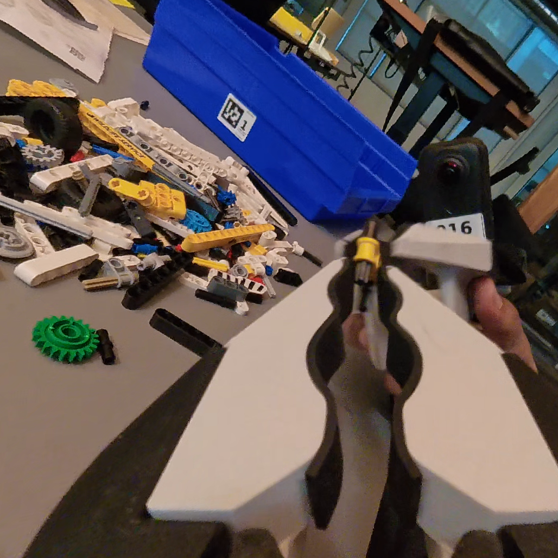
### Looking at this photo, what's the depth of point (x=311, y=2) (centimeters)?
Approximately 524 centimeters

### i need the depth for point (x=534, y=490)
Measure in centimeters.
Approximately 6 centimeters

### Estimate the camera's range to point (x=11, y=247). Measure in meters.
Approximately 0.21 meters

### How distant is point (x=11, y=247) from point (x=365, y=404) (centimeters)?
Approximately 19 centimeters

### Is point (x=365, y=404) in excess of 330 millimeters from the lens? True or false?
False

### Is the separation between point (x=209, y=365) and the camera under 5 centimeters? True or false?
False

